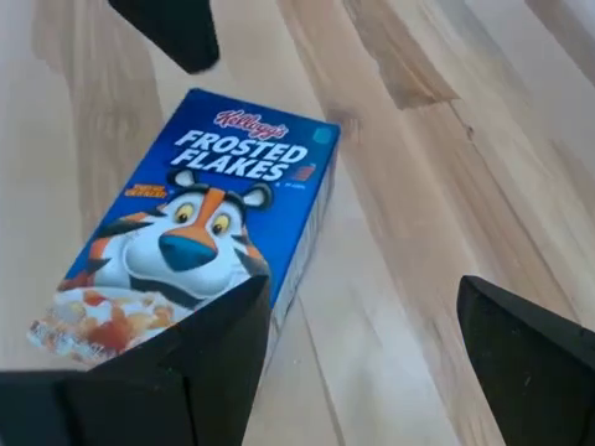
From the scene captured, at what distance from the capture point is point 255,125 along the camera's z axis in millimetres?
167

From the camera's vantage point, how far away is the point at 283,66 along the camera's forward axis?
0.820 ft

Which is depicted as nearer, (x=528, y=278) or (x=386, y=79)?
(x=528, y=278)

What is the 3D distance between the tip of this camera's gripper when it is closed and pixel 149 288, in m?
0.070

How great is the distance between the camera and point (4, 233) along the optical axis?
19.9cm

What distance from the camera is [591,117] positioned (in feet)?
0.751

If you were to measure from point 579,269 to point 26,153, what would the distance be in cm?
29.0

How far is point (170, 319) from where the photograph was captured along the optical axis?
0.127 metres

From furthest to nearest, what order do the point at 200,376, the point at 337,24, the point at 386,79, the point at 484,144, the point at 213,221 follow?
the point at 337,24 → the point at 386,79 → the point at 484,144 → the point at 213,221 → the point at 200,376

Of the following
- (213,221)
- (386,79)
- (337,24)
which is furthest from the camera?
(337,24)

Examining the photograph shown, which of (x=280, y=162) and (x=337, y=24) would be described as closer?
(x=280, y=162)

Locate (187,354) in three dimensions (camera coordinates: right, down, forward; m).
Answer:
(-0.017, 0.021, 0.064)

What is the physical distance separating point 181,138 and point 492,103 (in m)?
0.184

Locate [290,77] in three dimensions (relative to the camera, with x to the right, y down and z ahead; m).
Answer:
(-0.004, -0.089, 0.246)

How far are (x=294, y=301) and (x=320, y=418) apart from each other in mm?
49

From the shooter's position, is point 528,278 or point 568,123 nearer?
point 528,278

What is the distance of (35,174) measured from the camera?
21.5 cm

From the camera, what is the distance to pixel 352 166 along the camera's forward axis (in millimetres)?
216

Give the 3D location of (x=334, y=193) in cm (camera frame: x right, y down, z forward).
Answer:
(1.9, -1.5, 20.8)

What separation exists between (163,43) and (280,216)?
7.0cm

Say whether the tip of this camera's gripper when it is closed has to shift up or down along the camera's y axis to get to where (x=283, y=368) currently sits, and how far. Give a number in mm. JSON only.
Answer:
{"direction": "down", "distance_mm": 42}

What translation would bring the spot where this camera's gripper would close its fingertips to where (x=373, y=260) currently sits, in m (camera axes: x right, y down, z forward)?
(0.018, -0.001, 0.083)

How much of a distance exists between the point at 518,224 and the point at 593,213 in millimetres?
43

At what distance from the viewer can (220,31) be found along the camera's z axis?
0.869 ft

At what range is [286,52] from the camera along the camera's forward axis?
10.07 inches

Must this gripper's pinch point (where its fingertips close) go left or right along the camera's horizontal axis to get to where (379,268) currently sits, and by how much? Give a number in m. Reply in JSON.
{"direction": "right", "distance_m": 0.020}
